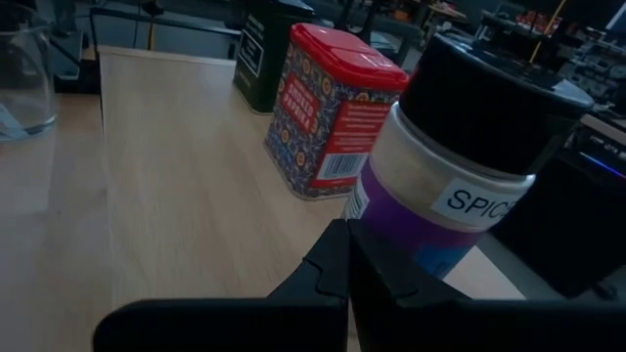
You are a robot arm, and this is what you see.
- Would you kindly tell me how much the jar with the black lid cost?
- Sorry, I can't tell its price.
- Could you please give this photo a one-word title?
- Containers
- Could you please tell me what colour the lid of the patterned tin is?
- The lid of the patterned tin is red.
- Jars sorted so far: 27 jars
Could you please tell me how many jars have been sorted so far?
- 27 jars so far.
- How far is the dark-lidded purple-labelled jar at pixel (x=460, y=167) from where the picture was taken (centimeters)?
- 9.3 cm.
